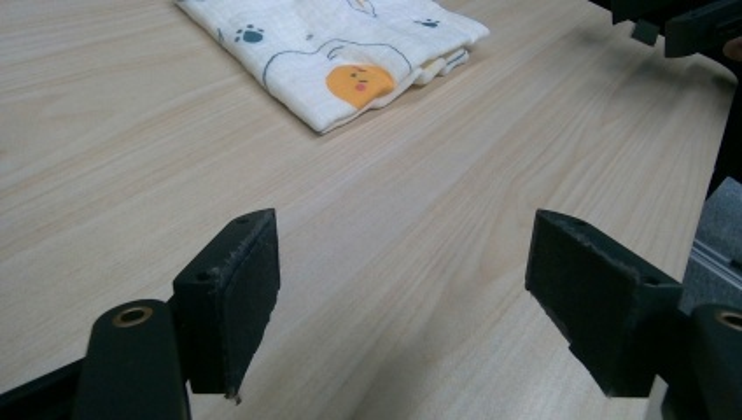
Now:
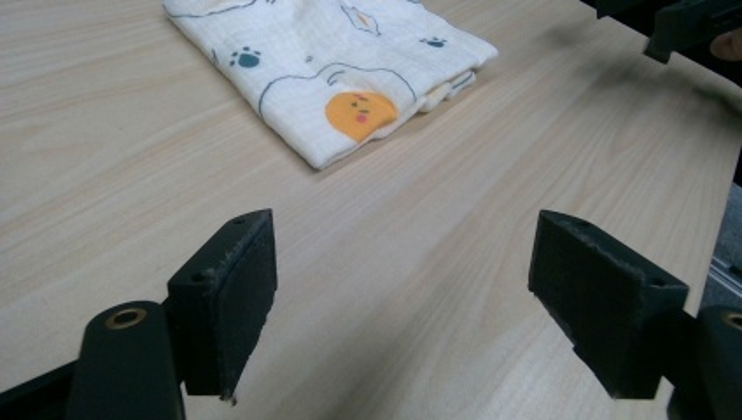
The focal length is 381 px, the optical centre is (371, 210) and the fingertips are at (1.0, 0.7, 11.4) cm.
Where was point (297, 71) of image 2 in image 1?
[298, 47]
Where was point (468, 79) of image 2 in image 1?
[461, 57]
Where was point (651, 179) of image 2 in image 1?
[641, 145]
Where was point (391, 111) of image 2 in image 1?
[388, 81]
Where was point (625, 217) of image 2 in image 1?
[614, 181]
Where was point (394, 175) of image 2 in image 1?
[393, 140]
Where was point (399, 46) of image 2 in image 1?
[395, 25]
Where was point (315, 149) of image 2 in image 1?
[317, 114]
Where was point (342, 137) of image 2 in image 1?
[342, 104]
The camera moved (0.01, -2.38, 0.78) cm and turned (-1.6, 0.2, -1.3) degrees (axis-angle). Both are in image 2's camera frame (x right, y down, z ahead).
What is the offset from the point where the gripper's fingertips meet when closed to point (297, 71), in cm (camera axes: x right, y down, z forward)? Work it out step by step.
Same point in image 1: (298, 47)
Lens distortion: small
With the camera's turn undone = (298, 47) rotated by (1.6, -0.2, 1.3) degrees = (300, 32)
Parallax in y = 32 - 71 = -39 px
Pixels from centre = 32 - 210 = -178 px
Depth = (focal length · move down - pixels from centre · move ahead) / parallax = (381 · (-2.38) - (-178) · 0.78) / (-39) = (-906.78 - (-138.84)) / (-39) = -767.94 / (-39) = 19.7 cm
Right of the camera = (x - centre x) · depth / focal length = (297 - 371) · 19.7 / 381 = -3.8 cm
Down from the camera = (y - centre y) · depth / focal length = (71 - 210) · 19.7 / 381 = -7.2 cm
Offset = (right, down, depth) - fingertips = (-3.8, -7.2, 19.7) - (1.0, 0.7, 11.4) = (-4.8, -7.9, 8.3) cm
Would the fingertips close on that exact spot? no
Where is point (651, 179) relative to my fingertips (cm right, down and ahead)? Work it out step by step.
Same point in image 1: (641, 145)
Lens distortion: small
With the camera's turn undone = (641, 145) rotated by (1.6, -0.2, 1.3) degrees = (642, 140)
Parallax in y = 140 - 179 = -39 px
Pixels from centre = 140 - 210 = -70 px
Depth = (focal length · move down - pixels from centre · move ahead) / parallax = (381 · (-2.38) - (-70) · 0.78) / (-39) = (-906.78 - (-54.6)) / (-39) = -852.18 / (-39) = 21.9 cm
Right of the camera ≈ 16.3 cm
Down from the camera ≈ -1.8 cm
Offset = (right, down, depth) - fingertips = (16.3, -1.8, 21.9) - (1.0, 0.7, 11.4) = (15.3, -2.5, 10.5) cm
Would the fingertips close on that exact spot? no
